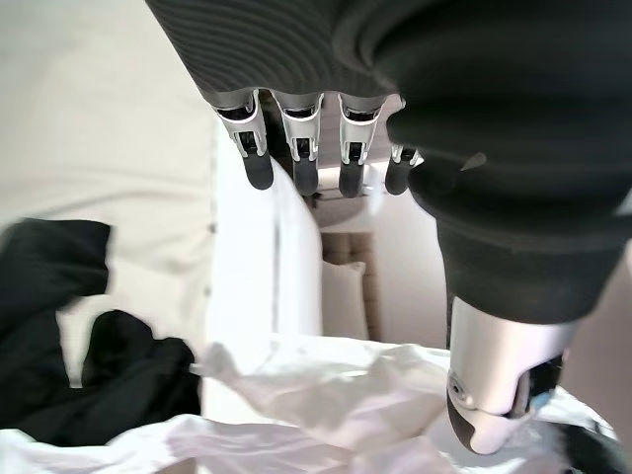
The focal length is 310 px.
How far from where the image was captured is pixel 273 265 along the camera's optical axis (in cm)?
95.9

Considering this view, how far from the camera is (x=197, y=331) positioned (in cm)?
54.1

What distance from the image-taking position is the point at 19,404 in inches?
11.55

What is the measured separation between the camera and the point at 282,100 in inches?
4.83

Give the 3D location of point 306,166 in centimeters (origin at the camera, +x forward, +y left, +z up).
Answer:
(18.1, 0.9, 5.2)

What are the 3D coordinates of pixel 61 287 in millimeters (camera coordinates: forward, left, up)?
(326, 279, -36)

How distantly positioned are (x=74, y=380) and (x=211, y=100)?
0.39 m

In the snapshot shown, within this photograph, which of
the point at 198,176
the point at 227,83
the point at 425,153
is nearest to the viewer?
the point at 425,153

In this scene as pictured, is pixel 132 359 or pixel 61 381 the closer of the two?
pixel 61 381

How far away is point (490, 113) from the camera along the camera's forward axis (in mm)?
47

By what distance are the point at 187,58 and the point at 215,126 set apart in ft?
2.21

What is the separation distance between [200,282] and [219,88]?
20.62 inches

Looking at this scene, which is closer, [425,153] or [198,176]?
[425,153]

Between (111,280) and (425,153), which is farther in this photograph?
(111,280)

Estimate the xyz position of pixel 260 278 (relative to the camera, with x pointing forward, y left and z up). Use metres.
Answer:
(0.853, 0.175, -0.070)

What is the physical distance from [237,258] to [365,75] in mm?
684

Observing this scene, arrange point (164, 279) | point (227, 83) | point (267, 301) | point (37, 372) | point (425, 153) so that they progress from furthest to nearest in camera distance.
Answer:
point (267, 301)
point (164, 279)
point (37, 372)
point (227, 83)
point (425, 153)

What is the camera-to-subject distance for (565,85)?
0.04 m

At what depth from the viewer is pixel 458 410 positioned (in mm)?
84

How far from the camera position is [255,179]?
0.18 m

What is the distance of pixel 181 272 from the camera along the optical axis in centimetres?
51.5

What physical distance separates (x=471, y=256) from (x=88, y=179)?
461 millimetres

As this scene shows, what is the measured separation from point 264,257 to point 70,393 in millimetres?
589
